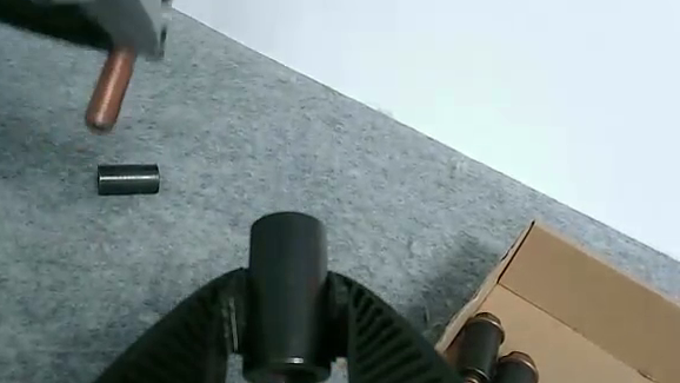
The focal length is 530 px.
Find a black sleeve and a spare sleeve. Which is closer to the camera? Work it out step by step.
Black sleeve: at (288, 255), depth ≈ 12.8 cm
Spare sleeve: at (130, 178), depth ≈ 31.0 cm
Compare the depths: 12.8 < 31.0
Answer: black sleeve
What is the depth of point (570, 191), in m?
0.443
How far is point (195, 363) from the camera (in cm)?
9.2
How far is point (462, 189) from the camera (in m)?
0.423
